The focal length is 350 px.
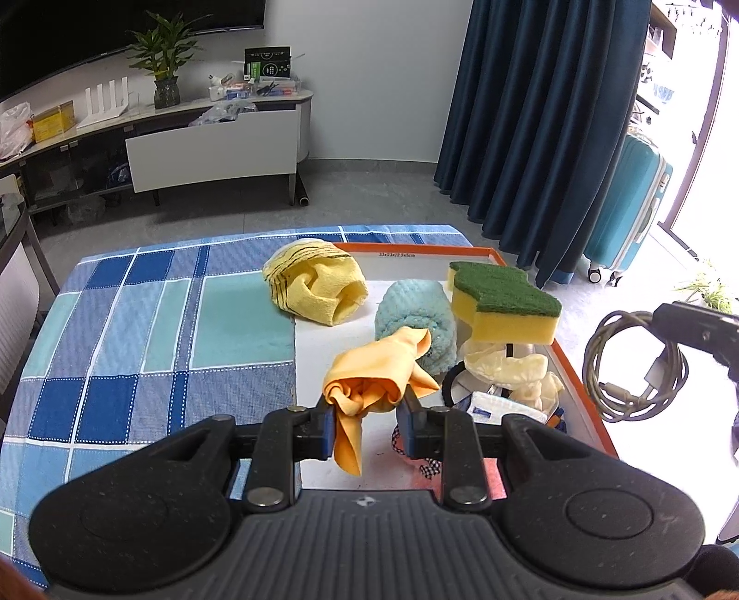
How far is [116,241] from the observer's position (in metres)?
1.05

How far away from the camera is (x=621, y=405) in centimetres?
15.1

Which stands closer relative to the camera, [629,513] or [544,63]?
[629,513]

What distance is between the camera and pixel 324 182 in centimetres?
151.6

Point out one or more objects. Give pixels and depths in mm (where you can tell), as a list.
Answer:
- yellow cloth (319, 286): 307 mm
- coiled grey cable (628, 369)
- orange-rimmed white tray (567, 378): 260 mm
- blue checked tablecloth (139, 333): 292 mm
- orange cloth (379, 369): 130 mm
- rolled light-blue towel (416, 319)

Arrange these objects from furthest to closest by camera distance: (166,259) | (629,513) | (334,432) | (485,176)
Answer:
(485,176) → (166,259) → (334,432) → (629,513)

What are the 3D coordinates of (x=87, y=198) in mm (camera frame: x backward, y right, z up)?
(-1059, -1220, 507)

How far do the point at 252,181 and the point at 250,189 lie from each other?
0.08 meters

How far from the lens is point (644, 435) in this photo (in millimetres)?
675

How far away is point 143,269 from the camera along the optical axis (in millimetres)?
365

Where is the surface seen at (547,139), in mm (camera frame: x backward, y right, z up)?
(-920, 594, 582)

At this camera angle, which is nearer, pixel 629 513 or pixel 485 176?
pixel 629 513

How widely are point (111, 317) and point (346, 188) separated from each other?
1344 mm

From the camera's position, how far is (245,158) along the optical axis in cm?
102.7

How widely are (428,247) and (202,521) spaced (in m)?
0.35

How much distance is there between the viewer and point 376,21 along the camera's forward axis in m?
1.10

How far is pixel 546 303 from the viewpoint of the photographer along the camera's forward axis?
22.1 cm

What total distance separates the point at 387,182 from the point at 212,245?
135.9cm
